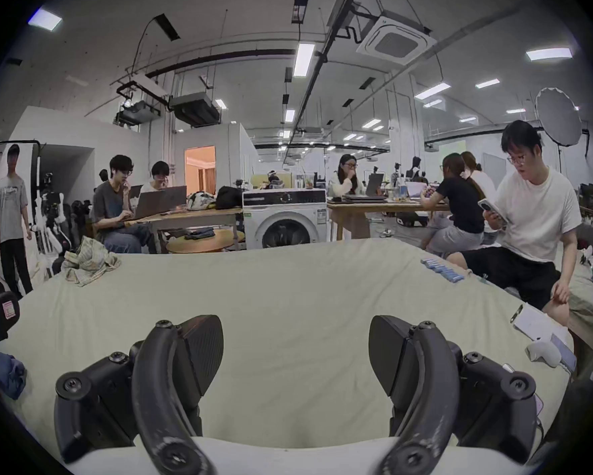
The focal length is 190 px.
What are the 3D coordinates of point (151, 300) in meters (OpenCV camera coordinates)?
(-0.441, 0.195, 0.450)

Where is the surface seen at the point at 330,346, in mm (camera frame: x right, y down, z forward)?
(68, 215, 332)

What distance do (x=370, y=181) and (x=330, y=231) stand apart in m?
0.675

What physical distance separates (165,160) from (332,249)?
620.7 cm

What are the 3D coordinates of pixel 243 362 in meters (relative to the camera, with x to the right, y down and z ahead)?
(-0.096, 0.229, 0.293)

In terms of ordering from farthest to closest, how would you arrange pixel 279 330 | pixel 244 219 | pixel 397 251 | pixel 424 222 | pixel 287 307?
pixel 424 222, pixel 244 219, pixel 397 251, pixel 287 307, pixel 279 330

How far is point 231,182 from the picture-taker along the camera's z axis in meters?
5.776

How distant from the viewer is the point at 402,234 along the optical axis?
124.90 inches

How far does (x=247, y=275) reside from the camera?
2.149ft

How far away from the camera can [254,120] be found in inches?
271.83

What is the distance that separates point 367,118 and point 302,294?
849.3cm

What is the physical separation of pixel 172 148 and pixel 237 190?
225.20 inches

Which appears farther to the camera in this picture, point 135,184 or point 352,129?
point 352,129

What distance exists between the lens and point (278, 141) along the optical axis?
7537 mm

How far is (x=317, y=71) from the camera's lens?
322.1 centimetres

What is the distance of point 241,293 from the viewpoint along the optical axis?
0.533 meters

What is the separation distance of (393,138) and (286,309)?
7.007m

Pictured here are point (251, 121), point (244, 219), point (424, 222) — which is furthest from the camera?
point (251, 121)

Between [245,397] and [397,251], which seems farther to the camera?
[397,251]

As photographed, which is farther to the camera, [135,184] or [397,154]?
[397,154]

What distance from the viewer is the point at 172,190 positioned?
55.43 inches

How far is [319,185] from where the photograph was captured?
4.880 ft

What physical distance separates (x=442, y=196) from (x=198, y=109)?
18.486 feet
